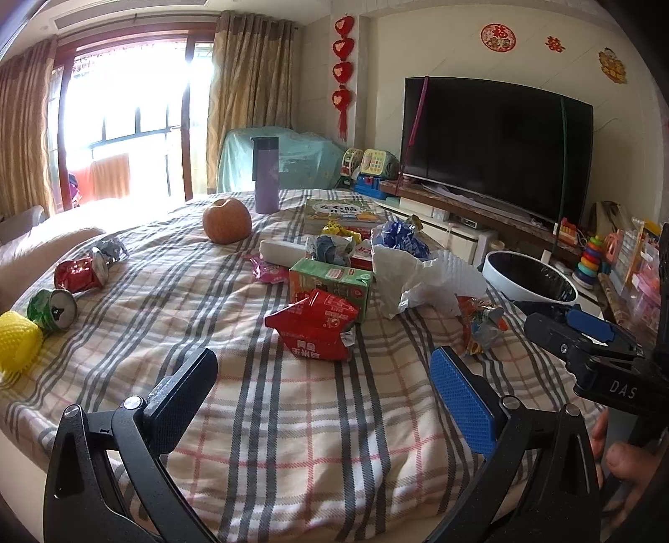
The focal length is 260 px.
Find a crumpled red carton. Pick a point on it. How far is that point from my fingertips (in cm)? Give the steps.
Where the fingertips would meet: pixel (321, 342), depth ≈ 13.1 cm
Crumpled red carton: pixel (314, 330), depth ≈ 21.1 cm
Forward = object depth - fingertip depth = 21.1 - 13.1 = 8.0 cm
Right of the fingertips ≈ -0.6 cm
Down from the fingertips ≈ 1.1 cm
Straight-line distance = √(forward² + right² + down²) = √(8.0² + (-0.6)² + 1.1²) = 8.1 cm
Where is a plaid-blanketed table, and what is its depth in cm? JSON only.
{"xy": [293, 417], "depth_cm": 17.1}
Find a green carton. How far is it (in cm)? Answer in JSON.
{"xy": [330, 282], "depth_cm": 26.0}
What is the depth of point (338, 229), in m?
0.38
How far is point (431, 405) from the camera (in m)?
0.17
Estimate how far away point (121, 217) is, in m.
2.78
